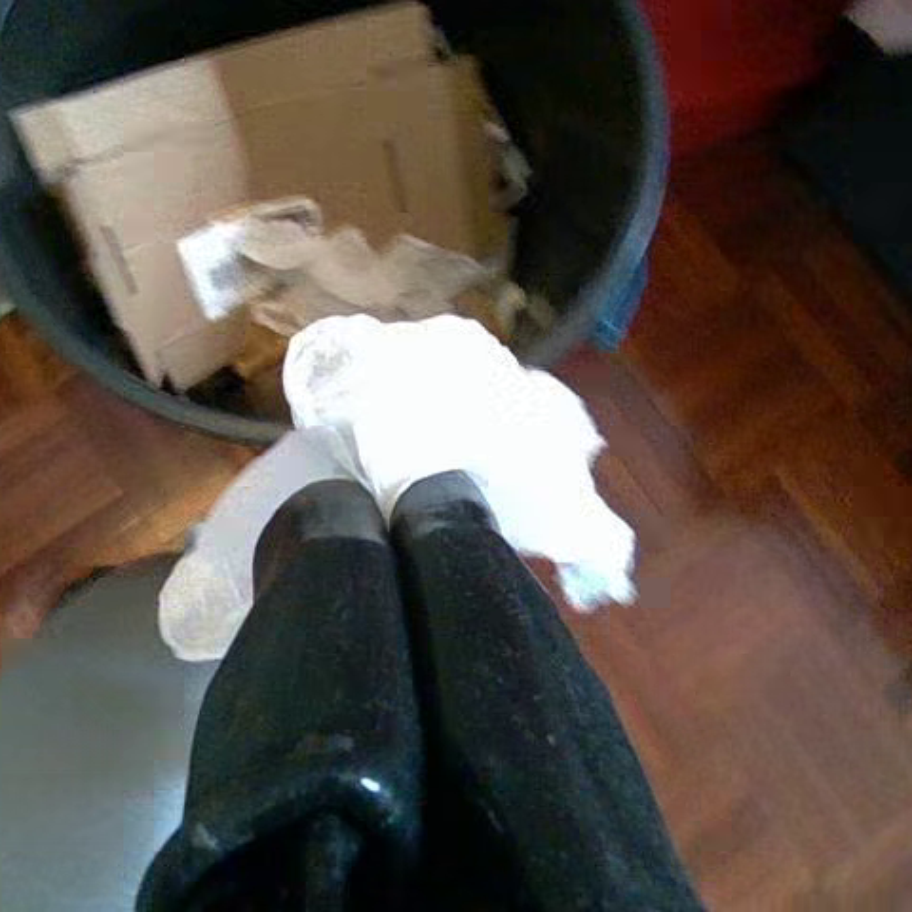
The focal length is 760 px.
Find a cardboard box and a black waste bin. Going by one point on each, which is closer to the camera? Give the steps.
Cardboard box: at (339, 113), depth ≈ 41.2 cm
Black waste bin: at (44, 42), depth ≈ 34.6 cm
Depths: 34.6 < 41.2
Closer: black waste bin
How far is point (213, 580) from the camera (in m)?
0.116
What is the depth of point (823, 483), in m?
0.629
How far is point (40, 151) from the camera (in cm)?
35.1
